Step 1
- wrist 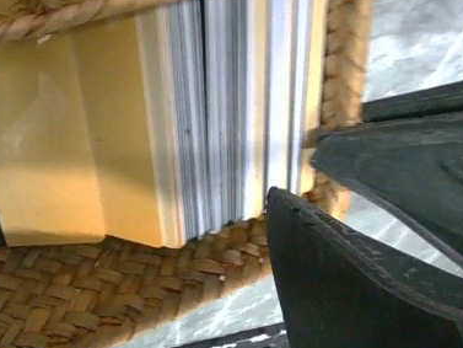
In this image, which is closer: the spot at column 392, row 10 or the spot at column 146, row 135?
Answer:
I'd say the spot at column 146, row 135.
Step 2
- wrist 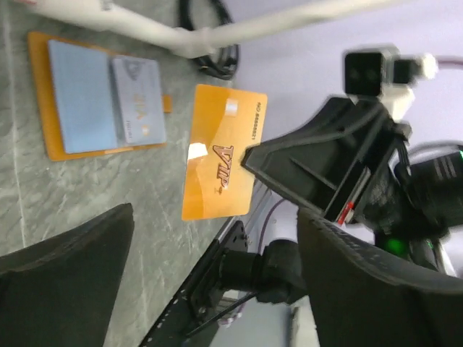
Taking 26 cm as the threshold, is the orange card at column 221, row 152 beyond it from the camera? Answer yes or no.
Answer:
no
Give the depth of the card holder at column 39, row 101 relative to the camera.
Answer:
It's 25.0 cm away.
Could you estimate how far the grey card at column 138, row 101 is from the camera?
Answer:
Approximately 33.8 cm.
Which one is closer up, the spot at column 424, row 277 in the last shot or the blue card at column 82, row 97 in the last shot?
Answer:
It looks like the spot at column 424, row 277 in the last shot is nearer.
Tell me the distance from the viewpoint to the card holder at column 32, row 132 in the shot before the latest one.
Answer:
It's about 15.7 cm away.
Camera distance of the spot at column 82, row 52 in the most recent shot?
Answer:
About 28.3 cm.
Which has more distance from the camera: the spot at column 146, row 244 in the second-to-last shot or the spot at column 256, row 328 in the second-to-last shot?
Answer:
That's the spot at column 256, row 328 in the second-to-last shot.
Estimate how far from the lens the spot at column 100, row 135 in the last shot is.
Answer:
Roughly 29.7 cm.
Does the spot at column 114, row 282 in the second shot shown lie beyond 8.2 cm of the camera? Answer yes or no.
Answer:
yes
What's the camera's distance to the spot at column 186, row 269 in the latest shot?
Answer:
Depth: 43.6 cm.
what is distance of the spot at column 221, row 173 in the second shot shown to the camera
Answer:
That's 21.0 cm.
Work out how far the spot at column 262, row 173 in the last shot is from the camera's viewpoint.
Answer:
The camera is 22.7 cm from the spot at column 262, row 173 in the last shot.
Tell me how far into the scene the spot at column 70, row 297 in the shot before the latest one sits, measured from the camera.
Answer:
Approximately 16.9 cm.
